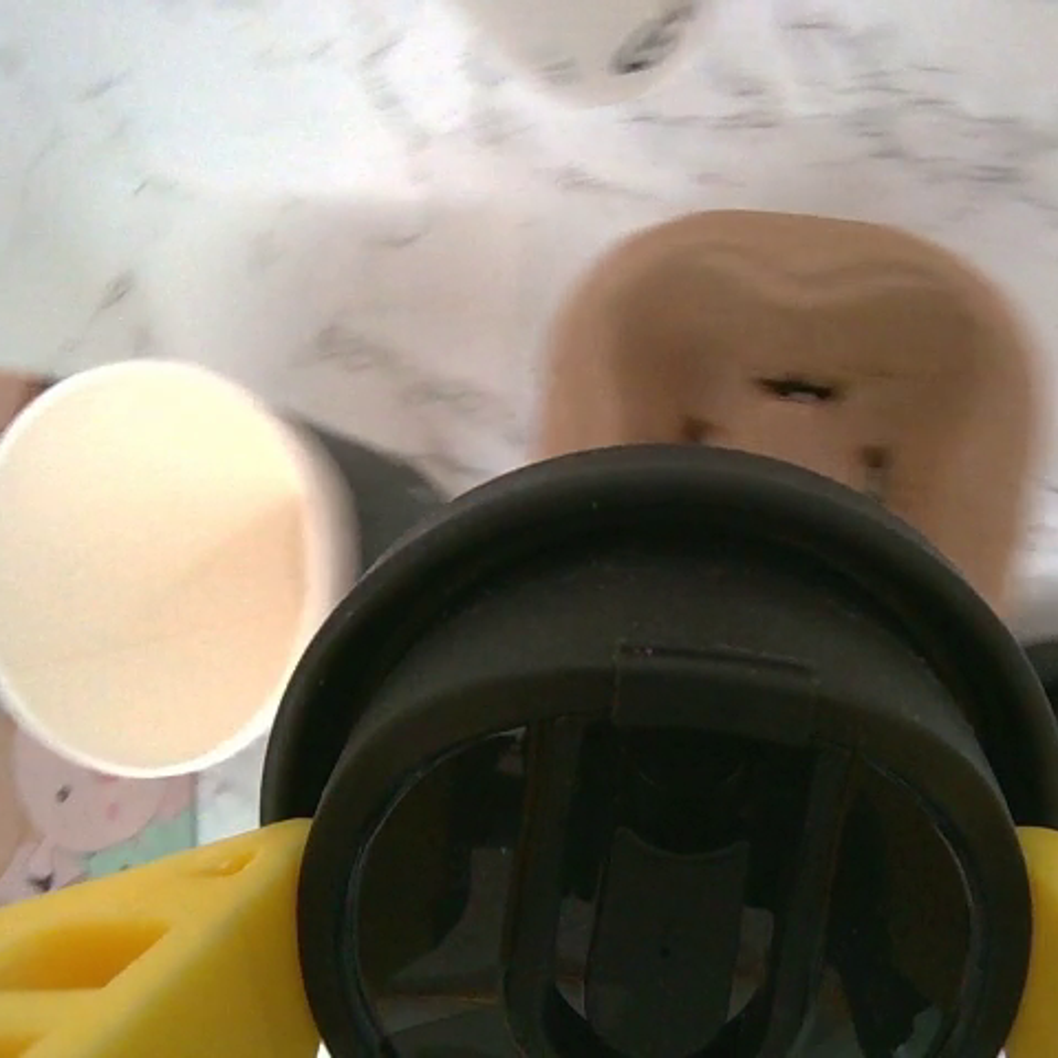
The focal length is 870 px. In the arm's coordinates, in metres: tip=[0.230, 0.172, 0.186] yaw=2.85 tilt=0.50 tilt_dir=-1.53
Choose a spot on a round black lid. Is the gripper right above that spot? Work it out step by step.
Round black lid: pixel (668, 730)
Where the gripper would land: (660, 866)
Error right in the image ≈ 0.004 m
Error up in the image ≈ 0.019 m
Image right, in the arm's axes = (cos(yaw), sin(yaw)) = (cos(2.85), sin(2.85)) = (-0.958, 0.287)
Image up, in the arm's axes = (-sin(yaw), cos(yaw)) = (-0.287, -0.958)
Move = error right * image right + error up * image up = 0.004 * (-0.958, 0.287) + 0.019 * (-0.287, -0.958) = (-0.009, -0.017) m
Goal = tip + move = (0.230, 0.172) + (-0.009, -0.017) = (0.221, 0.155) m
Length of the move = sqrt((-0.009)^2 + (-0.017)^2) = 0.019 m
Lined up (within 0.02 m)? 0.019 < 0.02, so yes
